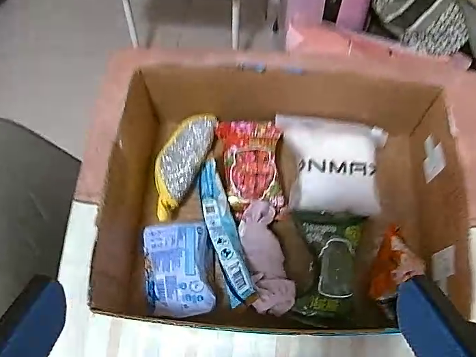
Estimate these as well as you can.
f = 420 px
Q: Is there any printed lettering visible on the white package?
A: Yes, there is.
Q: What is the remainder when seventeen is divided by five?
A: The remainder is two.
Q: I'd like to know the width of the silver-and-yellow mitt located at <183, 153>. (Unit: metres)
A: 0.050 metres.
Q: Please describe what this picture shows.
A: The picture shows an open cardboard box, viewed from above, containing an assortment of colourful packets and a soft pinkish item, with two dark blue gripper tips at the lower corners.
Q: Tell me how far into the scene the white pillow pack located at <337, 170> sits, measured from the camera. (Unit: metres)
A: 0.423 metres.
Q: closer one? the green bag located at <332, 266> / the silver-and-yellow mitt located at <183, 153>
A: The green bag.
